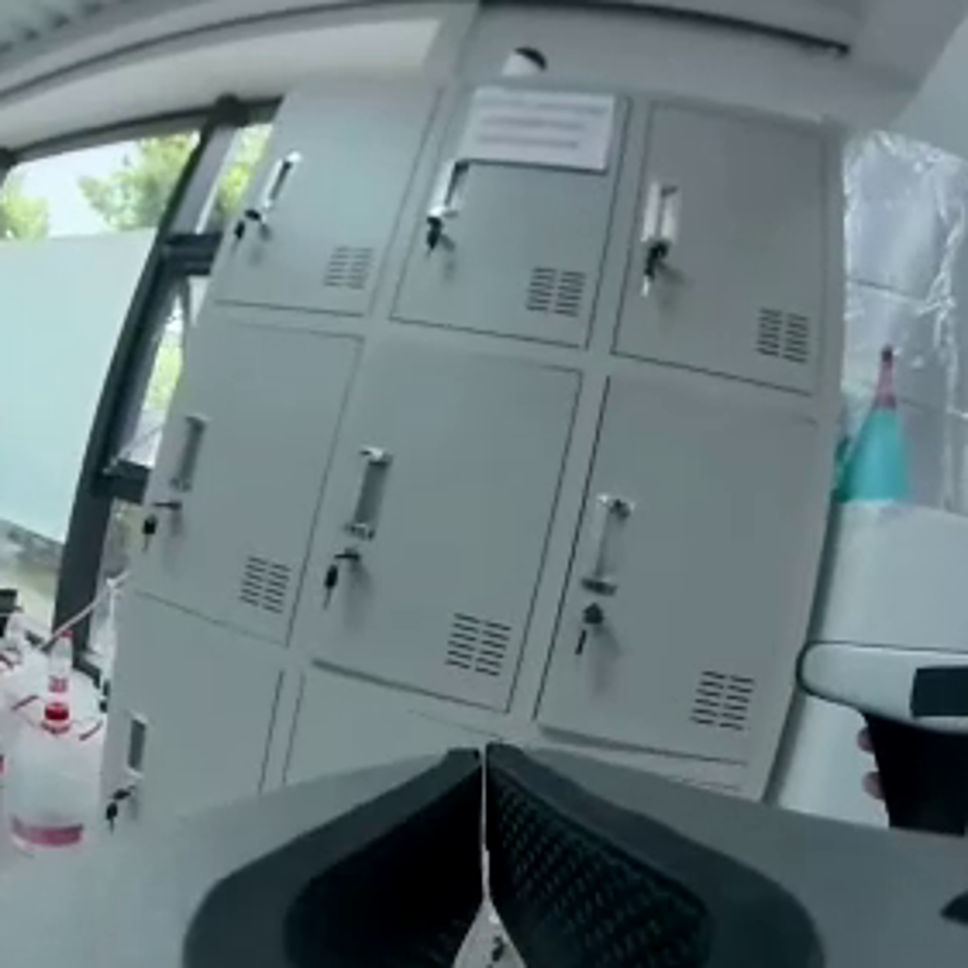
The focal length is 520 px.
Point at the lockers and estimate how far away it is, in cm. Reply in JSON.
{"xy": [484, 477], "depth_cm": 61.5}
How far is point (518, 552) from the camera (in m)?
0.597
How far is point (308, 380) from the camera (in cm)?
67.2
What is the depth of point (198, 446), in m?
0.693
